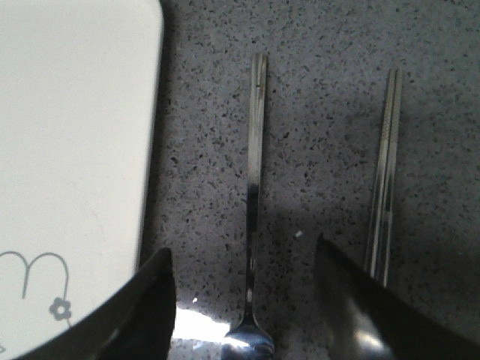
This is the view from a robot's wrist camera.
the spoon at [245, 341] fingertip range: 7.4 cm
gap fingertips the slim shiny metal handle at [259, 61]: 12.9 cm
